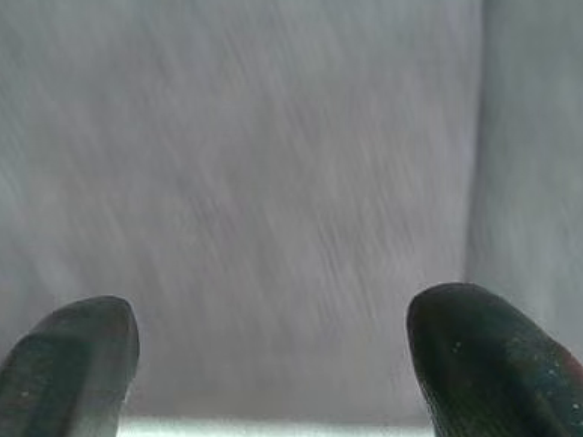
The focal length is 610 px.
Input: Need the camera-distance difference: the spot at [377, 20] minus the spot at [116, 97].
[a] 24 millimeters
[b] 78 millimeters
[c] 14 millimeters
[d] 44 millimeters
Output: [d]
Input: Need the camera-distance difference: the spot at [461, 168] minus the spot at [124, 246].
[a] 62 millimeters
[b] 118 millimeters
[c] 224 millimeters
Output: [a]
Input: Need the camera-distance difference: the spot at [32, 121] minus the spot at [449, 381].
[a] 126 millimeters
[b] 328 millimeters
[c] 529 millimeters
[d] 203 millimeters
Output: [a]
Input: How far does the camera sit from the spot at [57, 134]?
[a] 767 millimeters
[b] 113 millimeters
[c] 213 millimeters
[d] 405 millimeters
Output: [c]
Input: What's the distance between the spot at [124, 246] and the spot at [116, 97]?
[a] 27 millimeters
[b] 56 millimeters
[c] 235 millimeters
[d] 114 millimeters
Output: [b]
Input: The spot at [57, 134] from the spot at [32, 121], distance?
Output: 10 millimeters
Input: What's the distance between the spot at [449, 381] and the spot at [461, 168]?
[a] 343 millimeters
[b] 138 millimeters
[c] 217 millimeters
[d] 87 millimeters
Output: [c]
